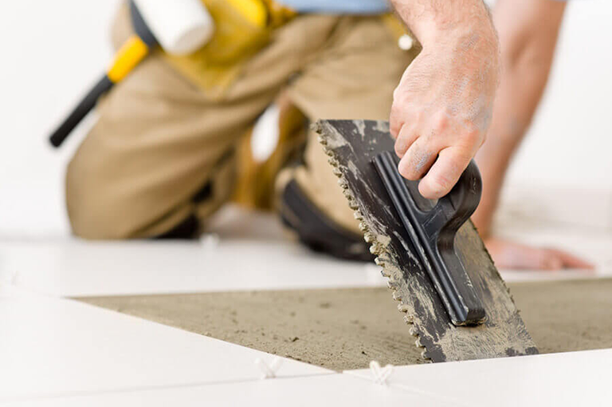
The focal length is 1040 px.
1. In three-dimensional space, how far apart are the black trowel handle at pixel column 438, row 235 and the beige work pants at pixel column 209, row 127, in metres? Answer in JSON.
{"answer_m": 0.77}
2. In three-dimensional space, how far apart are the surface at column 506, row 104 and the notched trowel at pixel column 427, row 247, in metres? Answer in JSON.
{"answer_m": 0.69}
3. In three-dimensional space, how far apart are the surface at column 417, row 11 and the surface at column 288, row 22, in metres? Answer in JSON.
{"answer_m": 0.68}
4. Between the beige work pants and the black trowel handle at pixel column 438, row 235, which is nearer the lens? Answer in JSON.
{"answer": "black trowel handle"}
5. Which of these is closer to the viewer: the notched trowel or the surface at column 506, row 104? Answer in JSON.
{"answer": "notched trowel"}
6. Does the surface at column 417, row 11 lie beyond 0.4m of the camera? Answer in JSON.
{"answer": true}
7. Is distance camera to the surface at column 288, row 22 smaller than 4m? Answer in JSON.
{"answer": true}
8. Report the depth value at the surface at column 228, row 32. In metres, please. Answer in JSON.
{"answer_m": 1.54}
